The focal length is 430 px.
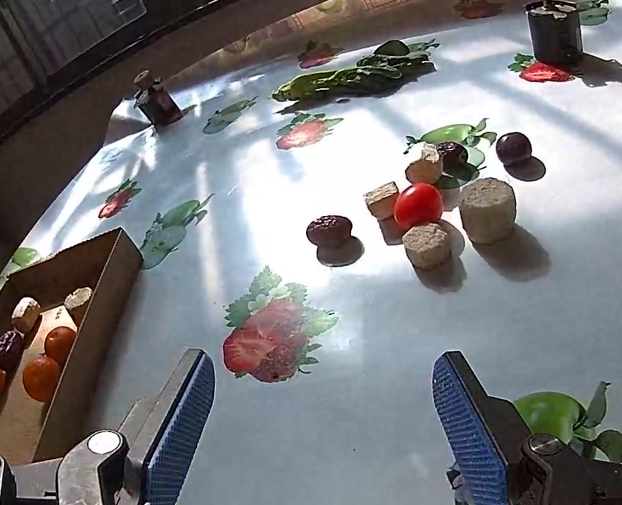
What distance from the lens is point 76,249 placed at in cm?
38.4

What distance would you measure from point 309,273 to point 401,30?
48.8 centimetres

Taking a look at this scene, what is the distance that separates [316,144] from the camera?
40.9cm

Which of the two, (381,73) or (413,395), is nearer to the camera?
(413,395)

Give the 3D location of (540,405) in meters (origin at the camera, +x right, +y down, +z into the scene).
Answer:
(0.101, 0.068, 0.163)

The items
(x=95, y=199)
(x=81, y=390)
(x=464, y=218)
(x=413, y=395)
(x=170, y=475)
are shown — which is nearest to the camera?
(x=170, y=475)

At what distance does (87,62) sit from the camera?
55.48 inches

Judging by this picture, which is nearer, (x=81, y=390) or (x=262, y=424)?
(x=262, y=424)

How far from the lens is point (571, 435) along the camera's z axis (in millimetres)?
146

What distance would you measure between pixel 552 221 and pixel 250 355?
200 mm

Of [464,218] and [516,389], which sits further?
[464,218]

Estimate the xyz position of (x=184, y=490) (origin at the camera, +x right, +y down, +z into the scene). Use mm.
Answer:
(-68, 127, 197)

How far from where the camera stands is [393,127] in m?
0.381

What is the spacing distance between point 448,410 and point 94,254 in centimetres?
37.5

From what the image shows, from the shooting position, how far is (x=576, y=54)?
344 millimetres

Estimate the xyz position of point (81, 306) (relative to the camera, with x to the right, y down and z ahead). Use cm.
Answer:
(-19.4, 4.6, 32.6)

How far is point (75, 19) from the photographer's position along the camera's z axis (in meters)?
1.348

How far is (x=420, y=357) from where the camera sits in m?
0.207

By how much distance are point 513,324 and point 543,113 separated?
8.35 inches

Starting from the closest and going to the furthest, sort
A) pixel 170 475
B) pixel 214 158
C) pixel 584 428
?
1. pixel 170 475
2. pixel 584 428
3. pixel 214 158

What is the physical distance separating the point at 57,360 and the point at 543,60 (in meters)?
0.535

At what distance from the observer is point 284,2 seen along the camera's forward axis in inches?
45.15

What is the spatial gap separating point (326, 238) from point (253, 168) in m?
0.174
